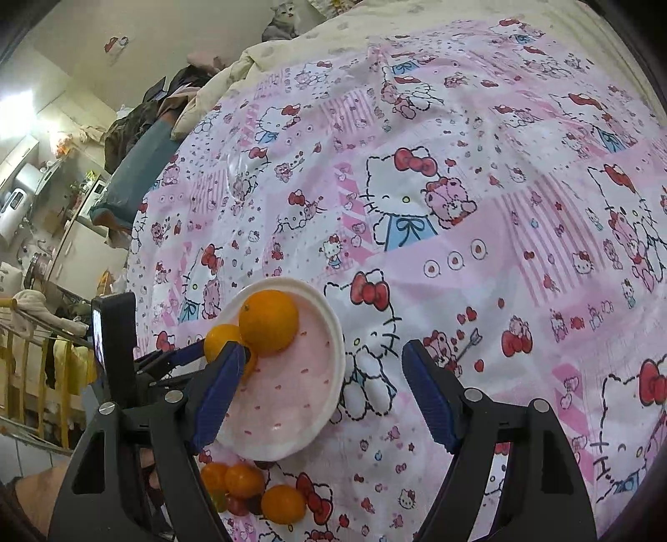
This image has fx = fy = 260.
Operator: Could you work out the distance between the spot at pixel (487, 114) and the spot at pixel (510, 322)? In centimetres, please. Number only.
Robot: 22
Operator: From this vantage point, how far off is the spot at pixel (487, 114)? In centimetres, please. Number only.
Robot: 20
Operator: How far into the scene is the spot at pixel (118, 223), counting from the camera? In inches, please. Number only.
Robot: 17
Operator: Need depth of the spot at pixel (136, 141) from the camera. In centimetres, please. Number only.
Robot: 59
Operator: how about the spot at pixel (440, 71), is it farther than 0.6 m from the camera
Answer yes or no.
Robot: No.
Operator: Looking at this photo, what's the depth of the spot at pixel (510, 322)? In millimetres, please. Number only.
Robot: 161
